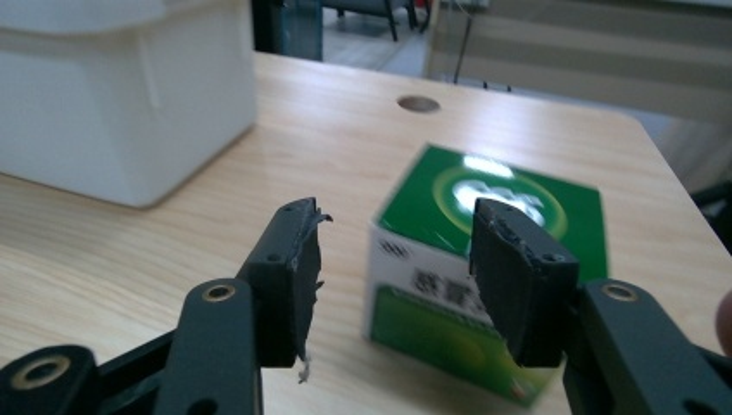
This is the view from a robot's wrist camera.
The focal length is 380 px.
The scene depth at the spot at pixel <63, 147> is 23.2 centimeters.
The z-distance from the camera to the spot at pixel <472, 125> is 39.5 centimeters.
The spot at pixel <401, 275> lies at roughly 15.0 centimeters from the camera.
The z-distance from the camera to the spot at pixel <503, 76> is 139.9 centimeters.
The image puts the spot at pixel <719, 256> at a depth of 25.3 centimeters.
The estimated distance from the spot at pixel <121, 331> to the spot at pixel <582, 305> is 20.0 centimeters.
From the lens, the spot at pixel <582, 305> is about 6.7 centimeters away.
